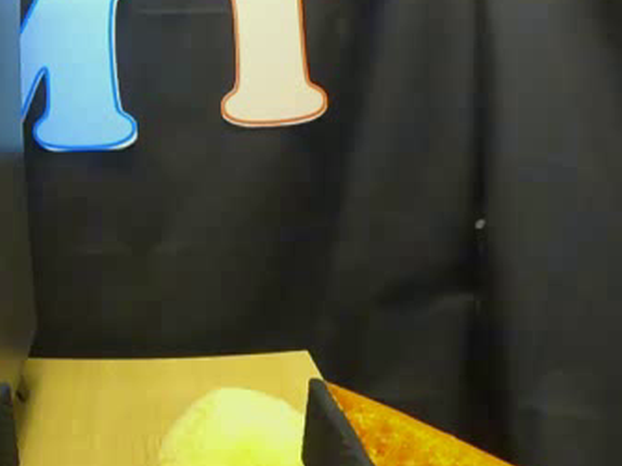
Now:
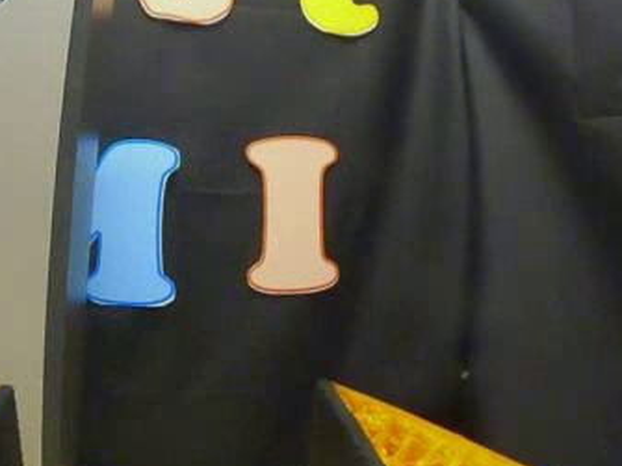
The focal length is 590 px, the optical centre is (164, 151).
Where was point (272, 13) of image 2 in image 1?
out of view
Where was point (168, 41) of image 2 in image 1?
out of view
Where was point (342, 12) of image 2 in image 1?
out of view
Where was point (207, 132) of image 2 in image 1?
out of view
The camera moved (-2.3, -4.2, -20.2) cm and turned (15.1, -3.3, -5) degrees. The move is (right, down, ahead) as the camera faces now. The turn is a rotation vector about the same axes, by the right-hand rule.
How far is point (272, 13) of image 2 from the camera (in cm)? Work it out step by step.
In image 1: out of view, so can't triangulate
Estimated depth ≈ 113.0 cm
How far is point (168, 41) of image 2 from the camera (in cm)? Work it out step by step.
In image 1: out of view, so can't triangulate
Estimated depth ≈ 109.8 cm
